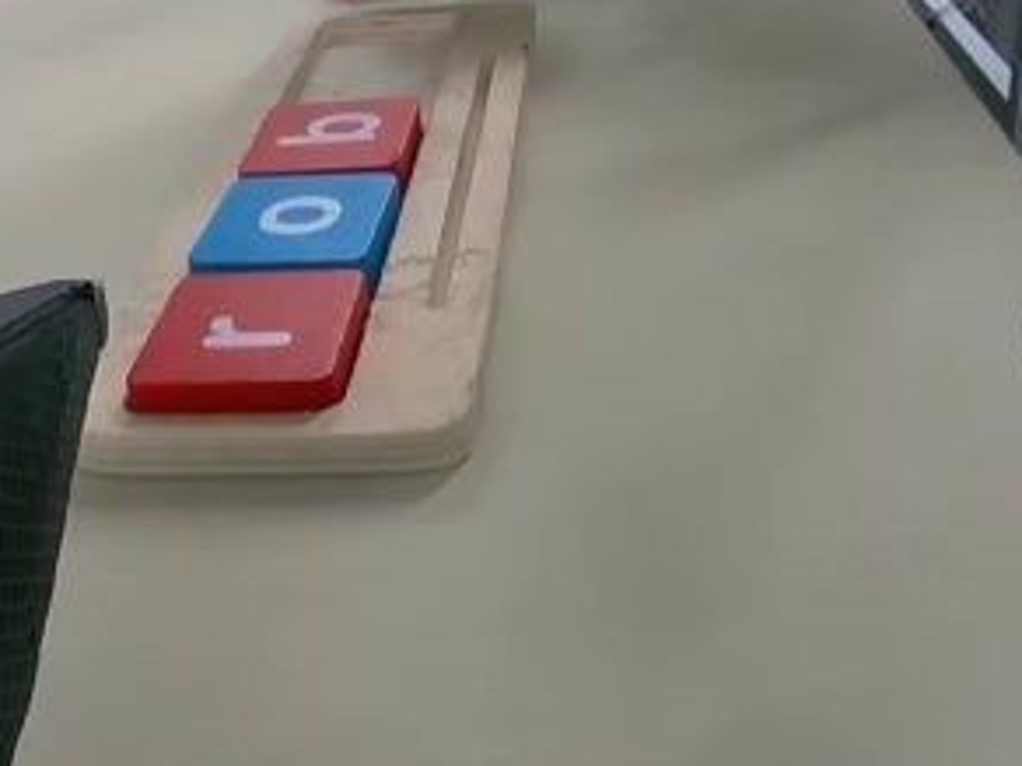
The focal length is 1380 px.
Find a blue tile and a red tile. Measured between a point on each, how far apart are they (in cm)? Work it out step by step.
Blue tile: at (281, 218), depth ≈ 22.9 cm
Red tile: at (243, 341), depth ≈ 19.7 cm
Gap across the image ≈ 1.8 cm
Depth gap = 22.9 − 19.7 = 3.2 cm
Distance = √(gap across the image² + depth gap²) = √(1.8² + 3.2²) = 3.7 cm
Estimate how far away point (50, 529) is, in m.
0.092
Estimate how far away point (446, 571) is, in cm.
16.5
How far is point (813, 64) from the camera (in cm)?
28.5
